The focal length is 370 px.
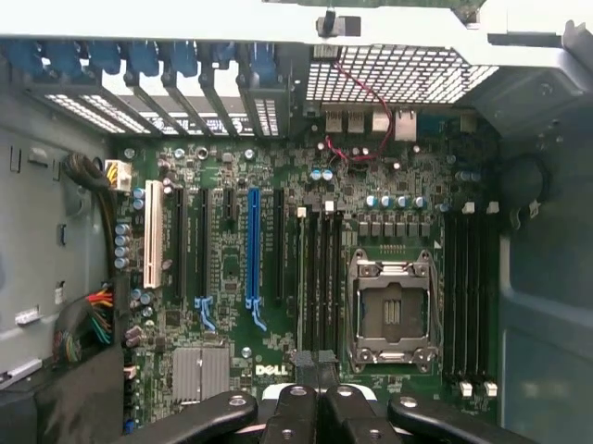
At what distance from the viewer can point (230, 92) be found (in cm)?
20.9

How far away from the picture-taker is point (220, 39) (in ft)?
0.517

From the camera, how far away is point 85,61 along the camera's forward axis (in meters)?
0.195

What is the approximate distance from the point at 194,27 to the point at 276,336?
0.235 metres

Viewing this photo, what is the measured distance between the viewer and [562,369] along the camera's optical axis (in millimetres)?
238

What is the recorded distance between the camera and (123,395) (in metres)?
0.296

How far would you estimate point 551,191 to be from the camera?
25.2 cm

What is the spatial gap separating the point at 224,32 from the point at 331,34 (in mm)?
46

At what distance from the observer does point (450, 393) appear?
1.009ft

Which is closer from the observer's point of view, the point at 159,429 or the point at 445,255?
the point at 159,429

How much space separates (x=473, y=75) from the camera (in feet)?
0.731

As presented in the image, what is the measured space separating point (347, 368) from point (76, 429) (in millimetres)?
197

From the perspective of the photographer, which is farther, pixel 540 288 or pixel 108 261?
pixel 108 261

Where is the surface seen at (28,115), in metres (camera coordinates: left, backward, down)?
(0.156, -0.211, -0.065)

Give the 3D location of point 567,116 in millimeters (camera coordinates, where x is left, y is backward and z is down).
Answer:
(-159, -211, -65)

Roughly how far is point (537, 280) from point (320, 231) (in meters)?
0.168

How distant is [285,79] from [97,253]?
0.676 ft

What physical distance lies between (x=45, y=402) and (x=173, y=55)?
0.195m

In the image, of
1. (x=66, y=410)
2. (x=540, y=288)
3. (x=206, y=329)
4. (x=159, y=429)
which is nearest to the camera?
(x=159, y=429)

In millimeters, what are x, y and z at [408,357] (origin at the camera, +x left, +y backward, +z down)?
(-94, -303, 110)

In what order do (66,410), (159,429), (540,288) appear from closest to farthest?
(159,429), (66,410), (540,288)

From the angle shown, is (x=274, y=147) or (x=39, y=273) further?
(x=274, y=147)

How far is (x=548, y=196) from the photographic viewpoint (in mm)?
255
